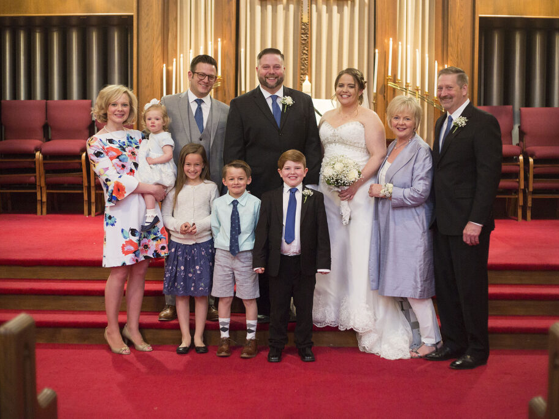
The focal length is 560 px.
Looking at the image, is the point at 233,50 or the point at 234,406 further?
the point at 233,50

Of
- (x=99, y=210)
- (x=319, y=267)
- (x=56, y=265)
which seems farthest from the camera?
(x=99, y=210)

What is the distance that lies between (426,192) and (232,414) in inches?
65.6

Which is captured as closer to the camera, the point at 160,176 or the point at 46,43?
the point at 160,176

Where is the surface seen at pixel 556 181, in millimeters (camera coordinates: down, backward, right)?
(-333, -6610, 3274)

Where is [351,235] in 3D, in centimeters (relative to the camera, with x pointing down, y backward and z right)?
(16, -354, 46)

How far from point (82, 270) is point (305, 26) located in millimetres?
4410

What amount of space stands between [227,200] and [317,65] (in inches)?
168

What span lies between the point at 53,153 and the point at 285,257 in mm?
4500

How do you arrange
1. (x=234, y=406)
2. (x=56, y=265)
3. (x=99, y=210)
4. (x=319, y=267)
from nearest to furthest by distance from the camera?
(x=234, y=406)
(x=319, y=267)
(x=56, y=265)
(x=99, y=210)

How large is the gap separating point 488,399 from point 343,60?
17.1 feet

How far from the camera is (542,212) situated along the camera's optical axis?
23.5 feet

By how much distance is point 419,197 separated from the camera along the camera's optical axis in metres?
3.29

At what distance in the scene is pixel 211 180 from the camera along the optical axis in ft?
12.2

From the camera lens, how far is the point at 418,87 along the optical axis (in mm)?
6986

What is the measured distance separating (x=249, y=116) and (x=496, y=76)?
206 inches

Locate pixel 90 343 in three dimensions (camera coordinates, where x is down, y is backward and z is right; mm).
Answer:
(869, -3645, -1222)

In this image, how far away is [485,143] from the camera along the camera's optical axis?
3.06 m

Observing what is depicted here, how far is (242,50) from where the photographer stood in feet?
23.3

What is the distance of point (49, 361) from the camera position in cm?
329

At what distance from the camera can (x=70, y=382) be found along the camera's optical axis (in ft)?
9.75

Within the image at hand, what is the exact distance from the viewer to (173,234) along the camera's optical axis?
349 centimetres
